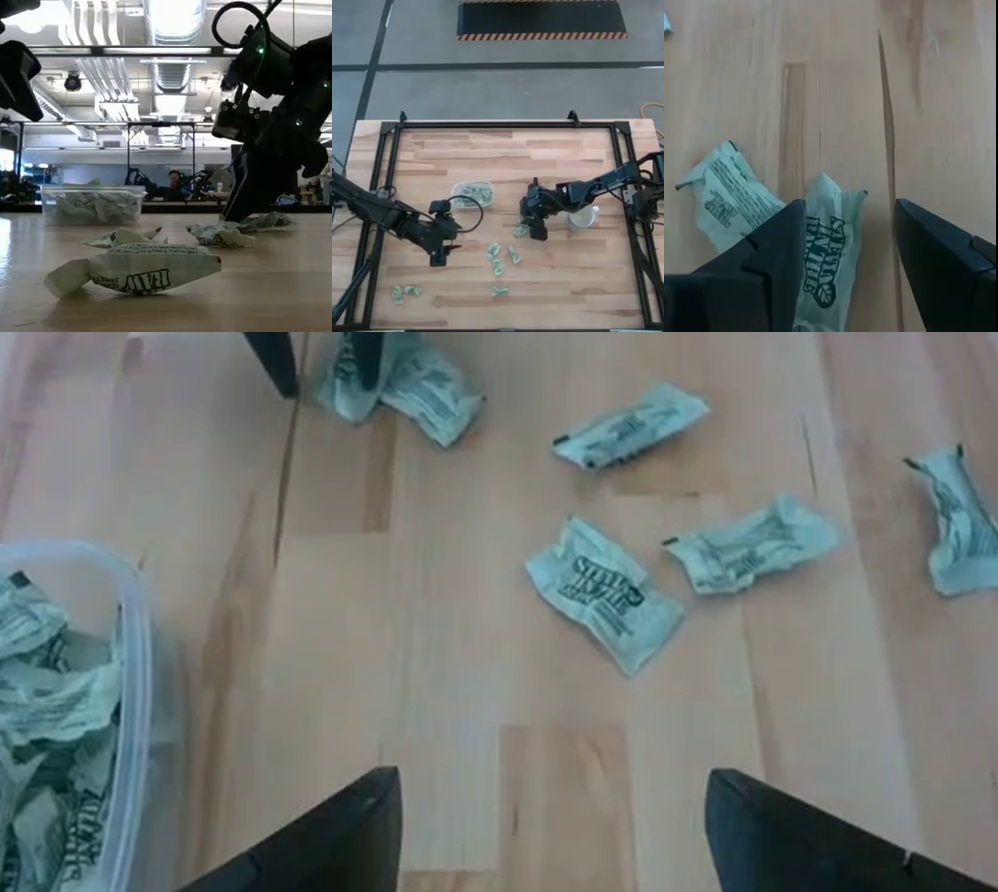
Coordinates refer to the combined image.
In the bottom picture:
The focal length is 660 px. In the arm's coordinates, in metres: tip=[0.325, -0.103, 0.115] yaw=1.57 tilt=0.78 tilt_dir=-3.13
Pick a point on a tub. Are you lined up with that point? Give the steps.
Tub: pixel (4, 736)
Spot straight below the gripper: (535, 886)
Gap right in the image ≈ -0.156 m
Gap up in the image ≈ 0.037 m
Image right, in the arm's axes = (cos(yaw), sin(yaw)) = (cos(1.57), sin(1.57)) = (0.001, 1.000)
Image up, in the arm's axes = (-sin(yaw), cos(yaw)) = (-1.000, 0.001)
Move = gap right × image right + gap up × image up = -0.156 × (0.001, 1.000) + 0.037 × (-1.000, 0.001) = (-0.037, -0.156) m
New position = tip + move = (0.325, -0.103) + (-0.037, -0.156) = (0.288, -0.259) m
Distance to move = √((-0.037)² + (-0.156)²) = 0.160 m
Lined up (within 0.02 m)? 0.160 ≥ 0.02, so no
